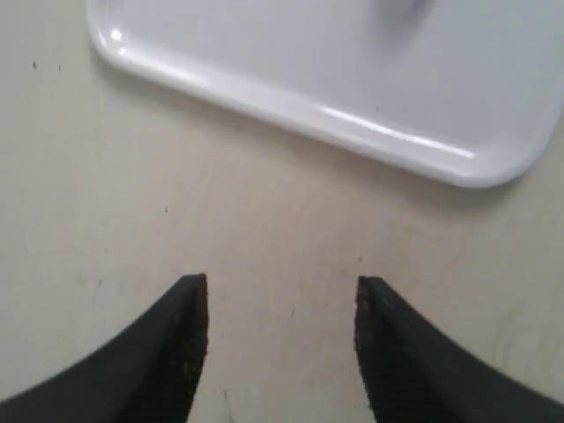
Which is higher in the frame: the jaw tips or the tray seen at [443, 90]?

The tray seen at [443, 90].

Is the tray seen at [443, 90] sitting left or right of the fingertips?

Right.

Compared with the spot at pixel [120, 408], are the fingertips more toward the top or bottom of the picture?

Top.

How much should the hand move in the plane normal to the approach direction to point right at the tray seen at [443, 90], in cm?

Right: 8 cm; up: 4 cm.

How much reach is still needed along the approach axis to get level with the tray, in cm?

~12 cm.

